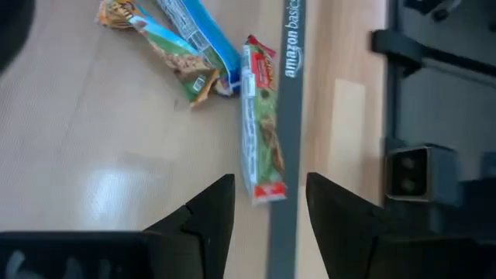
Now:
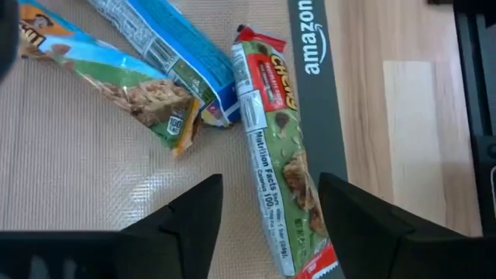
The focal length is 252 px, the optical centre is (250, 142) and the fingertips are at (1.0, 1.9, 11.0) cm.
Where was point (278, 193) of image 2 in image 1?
[254, 136]
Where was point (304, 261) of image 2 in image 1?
[263, 180]
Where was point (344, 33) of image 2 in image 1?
[314, 57]
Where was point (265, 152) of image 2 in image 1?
[251, 110]
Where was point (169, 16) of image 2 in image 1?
[207, 20]
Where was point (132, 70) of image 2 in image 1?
[180, 45]
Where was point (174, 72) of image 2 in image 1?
[204, 53]
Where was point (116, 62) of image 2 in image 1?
[171, 39]
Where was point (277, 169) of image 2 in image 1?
[257, 122]
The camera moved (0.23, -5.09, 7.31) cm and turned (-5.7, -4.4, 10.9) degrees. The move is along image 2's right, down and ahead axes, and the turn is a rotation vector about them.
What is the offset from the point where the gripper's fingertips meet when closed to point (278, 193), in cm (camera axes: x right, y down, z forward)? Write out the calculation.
Same point in image 1: (254, 136)
Lens distortion: small
With the camera's turn undone = (254, 136) rotated by (5.7, 4.4, -10.9) degrees = (270, 108)
Parallax in y = 108 - 193 = -85 px
Pixels from centre = 108 - 142 = -34 px
Depth = (focal length * move down - pixels from centre * move ahead) / parallax = (252 * (-5.09) - (-34) * 7.31) / (-85) = (-1282.68 - (-248.54)) / (-85) = -1034.14 / (-85) = 12.2 cm
Right of the camera = (x - centre x) * depth / focal length = (278 - 250) * 12.2 / 252 = 1.4 cm
Down from the camera = (y - centre y) * depth / focal length = (193 - 142) * 12.2 / 252 = 2.5 cm
From the fingertips = (right, down, depth) - fingertips = (1.4, 2.5, 12.2) - (1.0, 1.9, 11.0) = (0.4, 0.6, 1.2) cm
Between the fingers? maybe
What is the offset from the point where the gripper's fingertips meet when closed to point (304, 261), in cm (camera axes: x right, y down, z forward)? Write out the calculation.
Same point in image 1: (263, 180)
Lens distortion: small
With the camera's turn undone = (263, 180) rotated by (5.7, 4.4, -10.9) degrees = (287, 150)
Parallax in y = 150 - 261 = -111 px
Pixels from centre = 150 - 142 = 8 px
Depth = (focal length * move down - pixels from centre * move ahead) / parallax = (252 * (-5.09) - 8 * 7.31) / (-111) = (-1282.68 - 58.48) / (-111) = -1341.16 / (-111) = 12.1 cm
Right of the camera = (x - centre x) * depth / focal length = (304 - 250) * 12.1 / 252 = 2.6 cm
Down from the camera = (y - centre y) * depth / focal length = (261 - 142) * 12.1 / 252 = 5.7 cm
From the fingertips = (right, down, depth) - fingertips = (2.6, 5.7, 12.1) - (1.0, 1.9, 11.0) = (1.6, 3.8, 1.1) cm
Between the fingers? no
